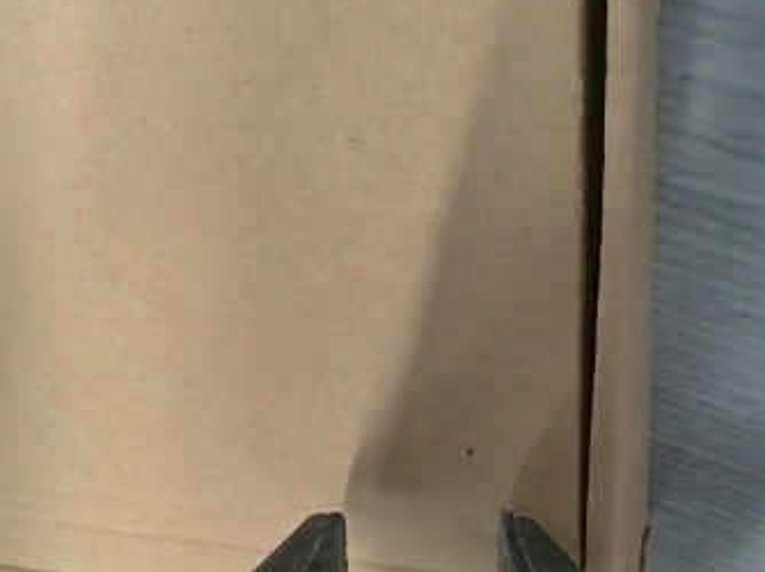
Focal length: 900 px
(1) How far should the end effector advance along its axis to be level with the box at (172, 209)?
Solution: 51 millimeters.
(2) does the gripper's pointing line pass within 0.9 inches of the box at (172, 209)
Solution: No.
